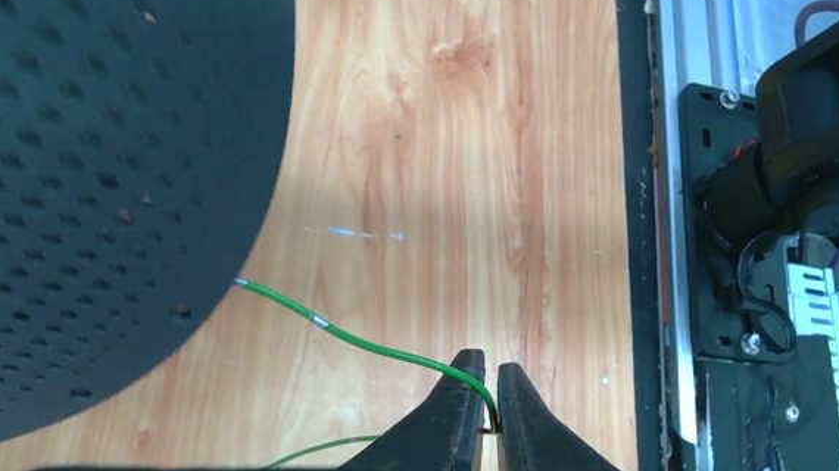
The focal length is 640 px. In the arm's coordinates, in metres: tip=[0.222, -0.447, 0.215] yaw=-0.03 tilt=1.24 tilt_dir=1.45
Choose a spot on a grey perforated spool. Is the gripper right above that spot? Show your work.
Grey perforated spool: at (75, 52)
Where the gripper would land: (400, 454)
Error right in the picture ≈ -0.061 m
Error up in the picture ≈ 0.007 m
Picture right, in the arm's axes = (cos(yaw), sin(yaw)) = (cos(-0.03), sin(-0.03)) = (1.000, -0.030)
Picture up, in the arm's axes = (-sin(yaw), cos(yaw)) = (0.030, 1.000)
Move = error right × picture right + error up × picture up = -0.061 × (1.000, -0.030) + 0.007 × (0.030, 1.000) = (-0.061, 0.009) m
Goal = tip + move = (0.222, -0.447) + (-0.061, 0.009) = (0.161, -0.438) m
Distance to move = √((-0.061)² + 0.009²) = 0.062 m
Lined up (within 0.02 m)? 0.062 ≥ 0.02, so no
